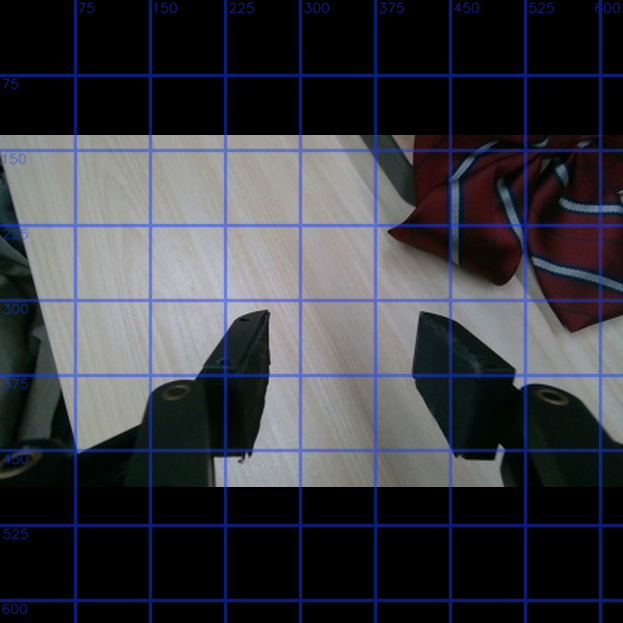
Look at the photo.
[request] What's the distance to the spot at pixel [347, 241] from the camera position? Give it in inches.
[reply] Approx. 7.4 inches
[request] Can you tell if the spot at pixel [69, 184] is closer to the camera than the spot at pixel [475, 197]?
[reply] No
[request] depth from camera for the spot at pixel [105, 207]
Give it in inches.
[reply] Approx. 8.3 inches
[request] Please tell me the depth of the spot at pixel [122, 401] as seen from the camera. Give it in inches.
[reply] Approx. 7.1 inches
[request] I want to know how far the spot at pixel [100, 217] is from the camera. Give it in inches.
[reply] Approx. 8.2 inches
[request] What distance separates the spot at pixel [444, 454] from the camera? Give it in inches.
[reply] Approx. 6.2 inches
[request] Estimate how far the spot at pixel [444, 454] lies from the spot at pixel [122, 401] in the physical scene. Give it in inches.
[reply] Approx. 6.9 inches
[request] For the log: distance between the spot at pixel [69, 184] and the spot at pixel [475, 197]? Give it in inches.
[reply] Approx. 10.0 inches
